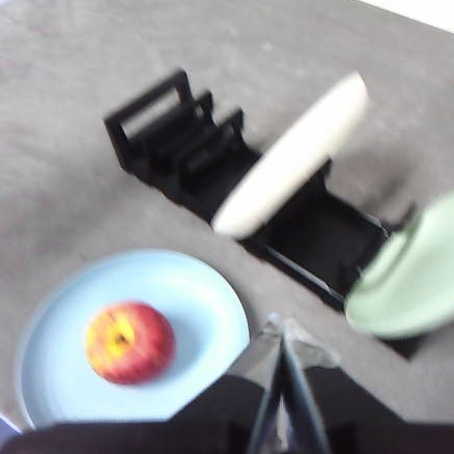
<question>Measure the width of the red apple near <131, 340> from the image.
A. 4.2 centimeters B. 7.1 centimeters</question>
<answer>B</answer>
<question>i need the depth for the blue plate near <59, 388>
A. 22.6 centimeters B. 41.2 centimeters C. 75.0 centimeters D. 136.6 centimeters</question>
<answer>B</answer>
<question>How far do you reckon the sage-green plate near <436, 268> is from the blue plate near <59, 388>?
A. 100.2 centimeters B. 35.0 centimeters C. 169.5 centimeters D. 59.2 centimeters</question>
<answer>B</answer>
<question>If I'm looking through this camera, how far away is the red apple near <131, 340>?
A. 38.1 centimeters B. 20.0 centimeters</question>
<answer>A</answer>
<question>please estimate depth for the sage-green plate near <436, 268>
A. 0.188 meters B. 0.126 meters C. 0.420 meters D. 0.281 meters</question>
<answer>C</answer>
